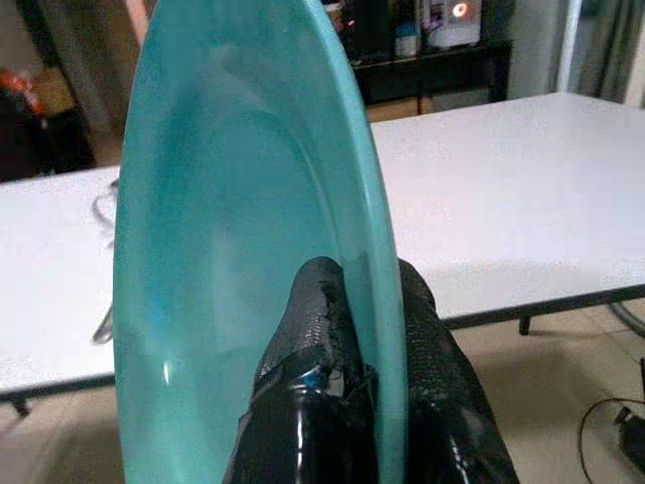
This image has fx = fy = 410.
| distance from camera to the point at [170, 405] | 18.9 centimetres |
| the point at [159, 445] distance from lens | 18.5 centimetres |
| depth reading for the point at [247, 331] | 14.6 centimetres |
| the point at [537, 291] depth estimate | 34.3 centimetres |
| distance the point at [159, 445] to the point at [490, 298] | 27.2 centimetres |
